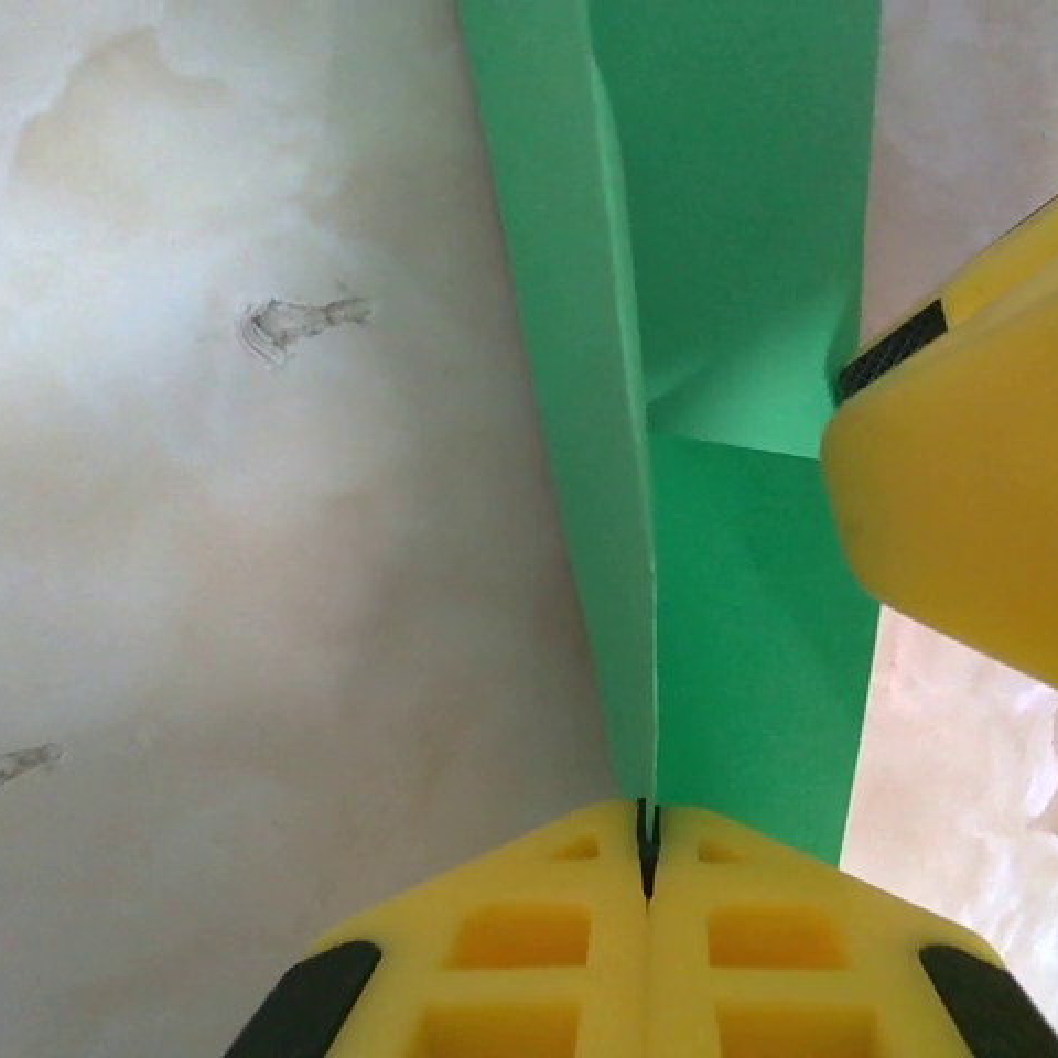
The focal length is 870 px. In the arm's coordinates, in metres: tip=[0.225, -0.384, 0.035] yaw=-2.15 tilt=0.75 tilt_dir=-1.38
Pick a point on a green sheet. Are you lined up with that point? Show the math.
Green sheet: at (679, 142)
Spot straight below the gripper: (561, 809)
Error right in the picture ≈ 0.012 m
Error up in the picture ≈ 0.087 m
Picture right, in the arm's axes = (cos(yaw), sin(yaw)) = (cos(-2.15), sin(-2.15)) = (-0.547, -0.837)
Picture up, in the arm's axes = (-sin(yaw), cos(yaw)) = (0.837, -0.547)
Move = error right × picture right + error up × picture up = 0.012 × (-0.547, -0.837) + 0.087 × (0.837, -0.547) = (0.066, -0.058) m
New position = tip + move = (0.225, -0.384) + (0.066, -0.058) = (0.291, -0.442) m
Distance to move = √(0.066² + (-0.058)²) = 0.088 m
Lined up (within 0.02 m)? 0.088 ≥ 0.02, so no
